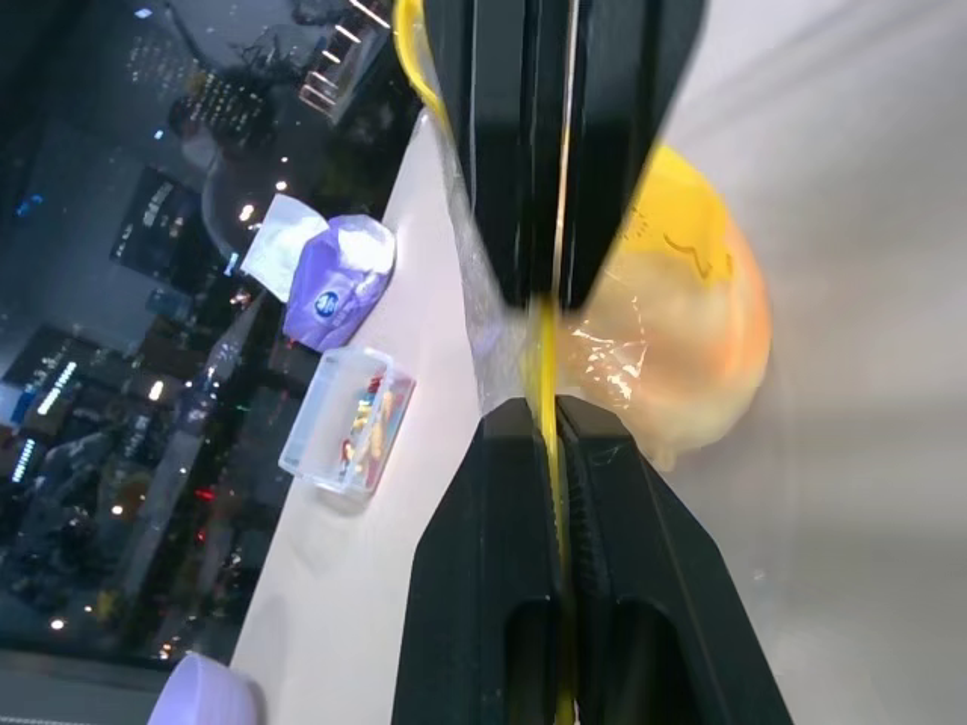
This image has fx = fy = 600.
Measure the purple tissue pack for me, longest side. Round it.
It comes to about 0.13 metres.

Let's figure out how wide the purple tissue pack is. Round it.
Close to 0.08 metres.

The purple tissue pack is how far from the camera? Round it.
Close to 0.53 metres.

